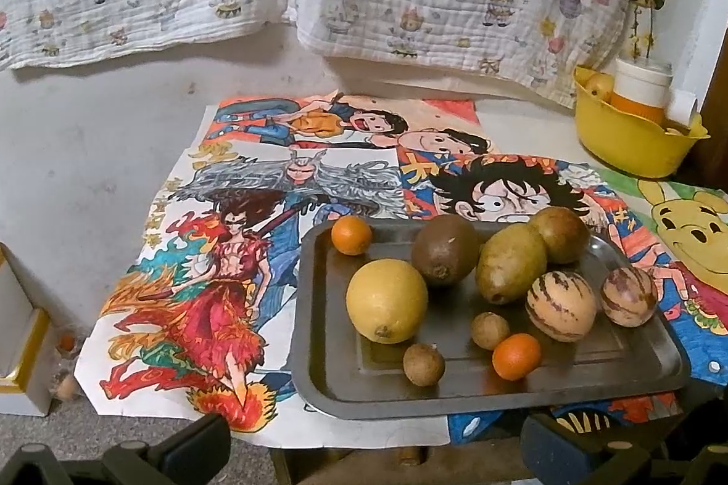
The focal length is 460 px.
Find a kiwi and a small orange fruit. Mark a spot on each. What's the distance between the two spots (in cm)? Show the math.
Kiwi: pixel (424, 365), depth ≈ 28.7 cm
Small orange fruit: pixel (517, 357), depth ≈ 28.9 cm
Gap in the image plane ≈ 6.2 cm
Depth gap = 28.9 − 28.7 = 0.2 cm
Total distance = √(gap in the image plane² + depth gap²) = √(6.2² + 0.2²) = 6.2 cm
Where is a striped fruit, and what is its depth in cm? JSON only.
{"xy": [561, 306], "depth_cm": 30.6}
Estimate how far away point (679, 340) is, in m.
0.323
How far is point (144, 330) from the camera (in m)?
0.303
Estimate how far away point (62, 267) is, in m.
0.829
